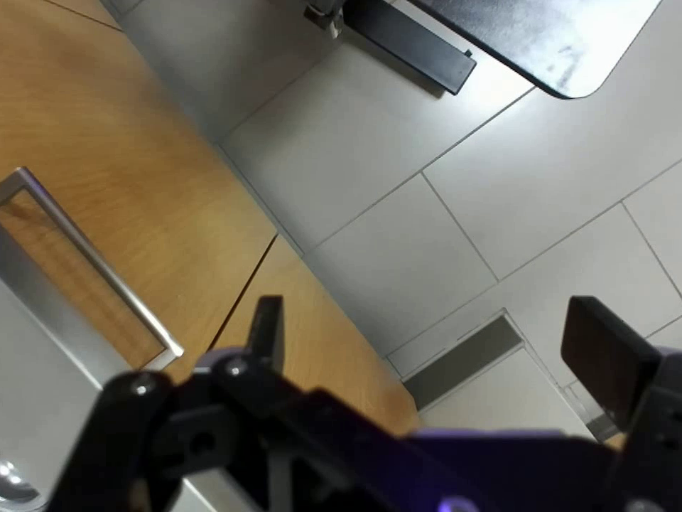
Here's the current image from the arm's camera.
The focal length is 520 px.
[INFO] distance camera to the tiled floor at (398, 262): 118.6 cm
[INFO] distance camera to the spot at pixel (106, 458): 8.6 cm
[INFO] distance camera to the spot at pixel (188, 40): 106.5 cm
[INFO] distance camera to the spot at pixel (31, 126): 46.0 cm
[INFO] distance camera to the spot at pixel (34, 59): 55.8 cm
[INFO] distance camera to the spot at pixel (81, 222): 42.7 cm
